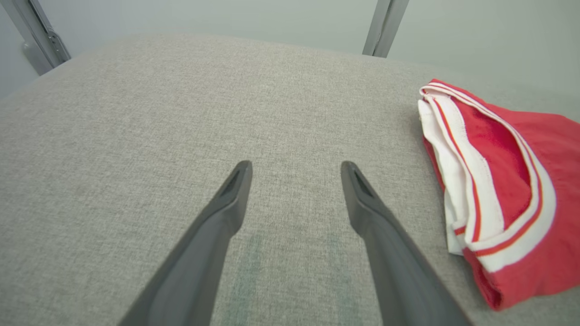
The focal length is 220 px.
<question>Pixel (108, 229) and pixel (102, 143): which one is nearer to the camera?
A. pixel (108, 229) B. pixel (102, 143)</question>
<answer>A</answer>
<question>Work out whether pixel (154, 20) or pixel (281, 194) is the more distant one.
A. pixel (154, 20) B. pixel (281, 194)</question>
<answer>A</answer>
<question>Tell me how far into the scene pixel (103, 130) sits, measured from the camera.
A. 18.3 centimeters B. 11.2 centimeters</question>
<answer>A</answer>
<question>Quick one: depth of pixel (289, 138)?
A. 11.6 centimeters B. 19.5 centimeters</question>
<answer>B</answer>
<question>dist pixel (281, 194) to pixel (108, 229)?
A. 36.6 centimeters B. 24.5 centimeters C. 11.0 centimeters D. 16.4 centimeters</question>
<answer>C</answer>
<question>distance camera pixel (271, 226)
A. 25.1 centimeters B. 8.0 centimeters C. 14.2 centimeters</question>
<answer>C</answer>
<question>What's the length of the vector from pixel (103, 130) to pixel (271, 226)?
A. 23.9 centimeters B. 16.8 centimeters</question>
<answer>B</answer>
